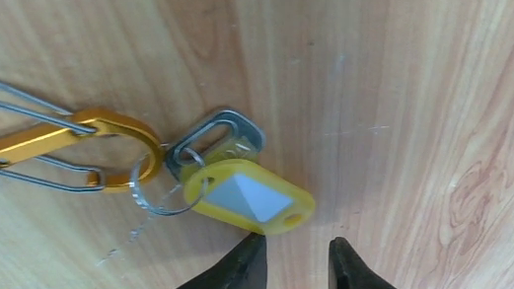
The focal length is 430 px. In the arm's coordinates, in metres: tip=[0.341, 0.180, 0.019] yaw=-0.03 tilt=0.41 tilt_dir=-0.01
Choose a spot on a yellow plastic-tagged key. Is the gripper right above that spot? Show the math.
Yellow plastic-tagged key: at (254, 200)
Where the gripper would land: (290, 228)
Offset right in the image ≈ -0.012 m
Offset up in the image ≈ 0.027 m
Image right, in the arm's axes = (cos(yaw), sin(yaw)) = (cos(-0.03), sin(-0.03)) = (1.000, -0.030)
Image up, in the arm's axes = (-sin(yaw), cos(yaw)) = (0.030, 1.000)
Move = offset right × image right + offset up × image up = -0.012 × (1.000, -0.030) + 0.027 × (0.030, 1.000) = (-0.011, 0.027) m
Target = tip + move = (0.341, 0.180) + (-0.011, 0.027) = (0.330, 0.207) m
Distance to move = √((-0.011)² + 0.027²) = 0.029 m
Lined up (within 0.02 m)? 0.029 ≥ 0.02, so no
